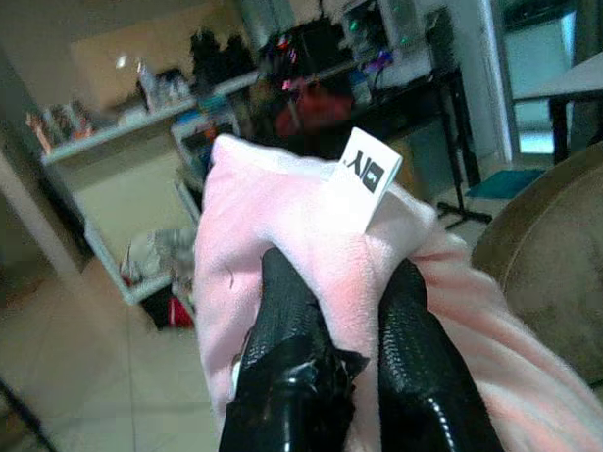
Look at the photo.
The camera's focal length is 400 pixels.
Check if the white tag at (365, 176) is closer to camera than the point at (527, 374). yes
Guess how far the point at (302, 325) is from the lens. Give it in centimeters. Roughly 6.2 centimeters from the viewpoint.
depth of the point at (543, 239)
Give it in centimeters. Roughly 58.7 centimeters.
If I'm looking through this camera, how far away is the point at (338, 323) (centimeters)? Around 6.1 centimeters.
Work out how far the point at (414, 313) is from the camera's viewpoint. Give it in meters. Somewhere near 0.066 meters.
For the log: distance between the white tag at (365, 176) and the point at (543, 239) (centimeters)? Roughly 61.9 centimeters in a straight line.
